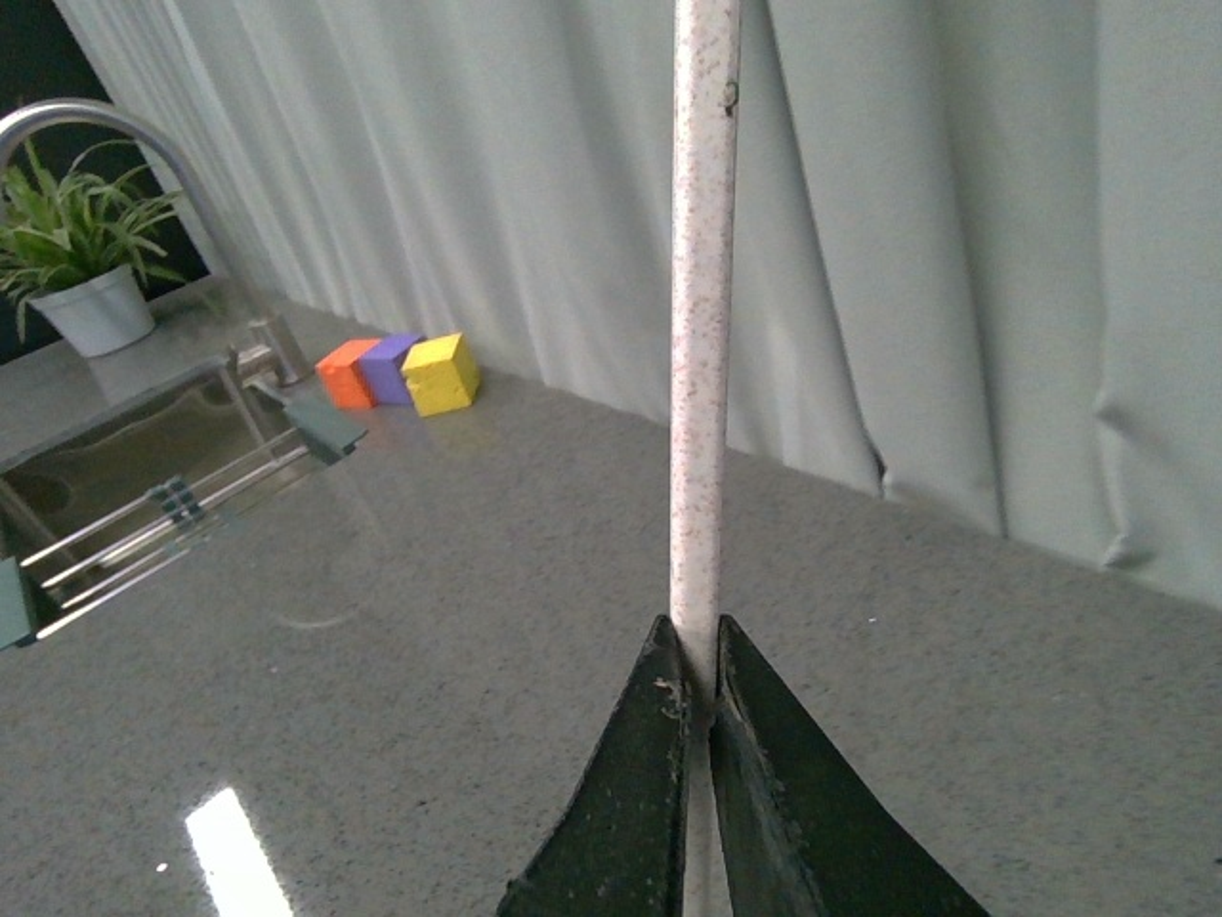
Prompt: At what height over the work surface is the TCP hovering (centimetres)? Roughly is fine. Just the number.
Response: 27

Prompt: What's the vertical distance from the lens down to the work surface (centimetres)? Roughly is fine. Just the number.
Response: 34

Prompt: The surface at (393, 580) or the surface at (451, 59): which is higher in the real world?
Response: surface at (451, 59)

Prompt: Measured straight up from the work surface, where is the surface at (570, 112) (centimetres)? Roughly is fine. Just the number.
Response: 27

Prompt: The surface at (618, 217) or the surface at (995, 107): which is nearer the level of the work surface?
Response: surface at (618, 217)

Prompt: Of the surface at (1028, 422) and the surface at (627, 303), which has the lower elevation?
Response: surface at (1028, 422)

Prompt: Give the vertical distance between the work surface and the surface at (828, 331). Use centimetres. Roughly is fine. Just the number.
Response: 13

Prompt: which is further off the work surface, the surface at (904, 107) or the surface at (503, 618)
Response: surface at (904, 107)

